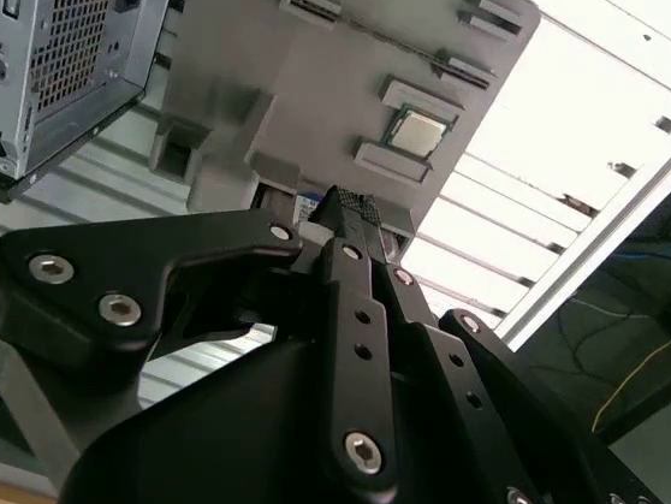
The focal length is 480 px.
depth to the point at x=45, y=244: 7.6 cm
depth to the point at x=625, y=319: 152.7 cm
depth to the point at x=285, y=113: 33.9 cm
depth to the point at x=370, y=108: 33.7 cm
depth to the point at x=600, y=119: 35.1 cm
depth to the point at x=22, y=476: 104.3 cm
